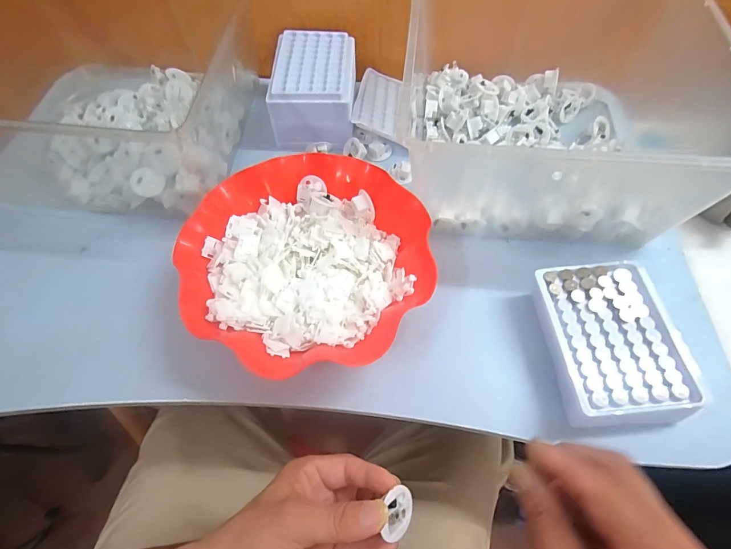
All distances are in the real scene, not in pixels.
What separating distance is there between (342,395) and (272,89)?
0.346 metres

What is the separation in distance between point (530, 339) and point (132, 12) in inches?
25.91

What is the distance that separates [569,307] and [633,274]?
0.071 m

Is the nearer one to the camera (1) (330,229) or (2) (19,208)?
(1) (330,229)

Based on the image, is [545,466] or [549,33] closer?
[545,466]

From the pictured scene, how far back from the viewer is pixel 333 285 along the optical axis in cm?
35.2

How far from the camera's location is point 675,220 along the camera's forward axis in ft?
1.197

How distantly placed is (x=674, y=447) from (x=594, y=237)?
200 mm

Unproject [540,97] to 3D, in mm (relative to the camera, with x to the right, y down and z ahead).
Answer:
(227, -230, 505)

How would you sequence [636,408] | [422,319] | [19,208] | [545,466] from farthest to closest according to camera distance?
[19,208] → [422,319] → [636,408] → [545,466]

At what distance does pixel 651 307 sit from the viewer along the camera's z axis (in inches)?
13.18

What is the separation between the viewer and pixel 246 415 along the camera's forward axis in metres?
0.464

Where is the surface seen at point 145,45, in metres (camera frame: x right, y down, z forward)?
(-0.323, -0.335, 0.569)

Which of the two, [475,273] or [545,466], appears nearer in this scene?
[545,466]

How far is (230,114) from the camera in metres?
0.458

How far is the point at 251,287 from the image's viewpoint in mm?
349

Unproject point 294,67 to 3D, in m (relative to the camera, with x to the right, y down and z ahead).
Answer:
(-0.085, -0.246, 0.463)

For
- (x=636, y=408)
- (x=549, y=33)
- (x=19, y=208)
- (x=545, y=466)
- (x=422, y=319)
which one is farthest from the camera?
(x=549, y=33)

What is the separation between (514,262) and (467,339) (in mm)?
100

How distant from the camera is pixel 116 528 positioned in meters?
0.412

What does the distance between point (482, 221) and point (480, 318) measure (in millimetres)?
105

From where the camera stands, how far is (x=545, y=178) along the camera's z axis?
0.411 meters

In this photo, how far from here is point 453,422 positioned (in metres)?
0.343
